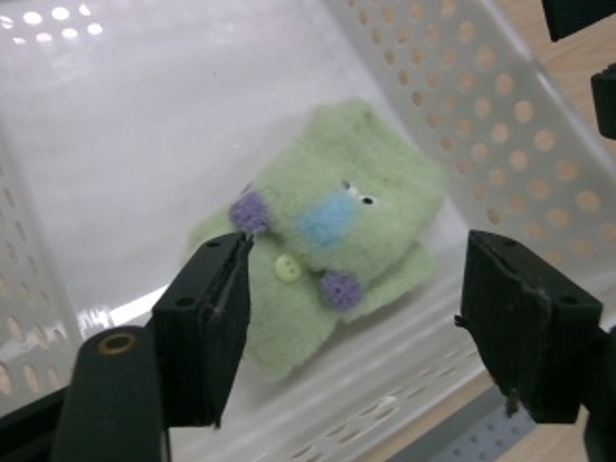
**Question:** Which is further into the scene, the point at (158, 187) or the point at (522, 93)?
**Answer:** Comparing how far the point at (158, 187) and the point at (522, 93) are from the camera, the farther is the point at (158, 187).

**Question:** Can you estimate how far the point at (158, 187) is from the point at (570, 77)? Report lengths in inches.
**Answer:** The distance from the point at (570, 77) to the point at (158, 187) is 11.4 inches.

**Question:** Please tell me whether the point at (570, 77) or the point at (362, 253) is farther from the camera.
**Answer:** Comparing how far the point at (570, 77) and the point at (362, 253) are from the camera, the farther is the point at (570, 77).

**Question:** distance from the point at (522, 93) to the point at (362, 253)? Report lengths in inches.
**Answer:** A straight line from the point at (522, 93) to the point at (362, 253) would be 3.8 inches long.

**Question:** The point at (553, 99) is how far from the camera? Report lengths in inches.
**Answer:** Relative to the camera, the point at (553, 99) sits at a depth of 6.3 inches.

